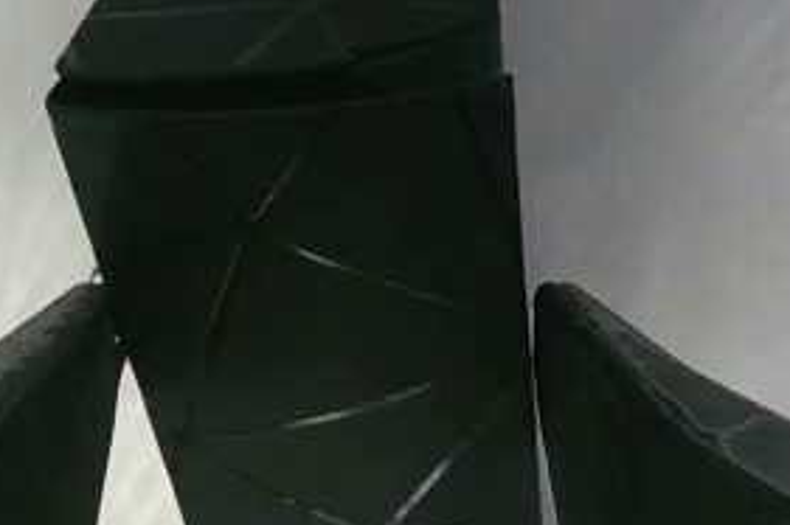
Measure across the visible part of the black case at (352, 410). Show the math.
Actual size ≈ 5.1 cm
Edge pixels: (154, 429), (532, 394)
Size in pixels = sqrt((532 - 154)^2 + (429 - 394)^2) = 380 px
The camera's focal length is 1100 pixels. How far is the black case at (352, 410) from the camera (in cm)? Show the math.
Depth = focal length * actual size / size in pixels = 1100 * 5.1 / 380 = 14.8 cm
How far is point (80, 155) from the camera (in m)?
0.130
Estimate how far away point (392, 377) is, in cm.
14.2
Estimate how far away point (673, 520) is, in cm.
9.2
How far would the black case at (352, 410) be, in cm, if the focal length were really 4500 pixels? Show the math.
Depth = focal length * actual size / size in pixels = 4500 * 5.1 / 380 = 60.4 cm
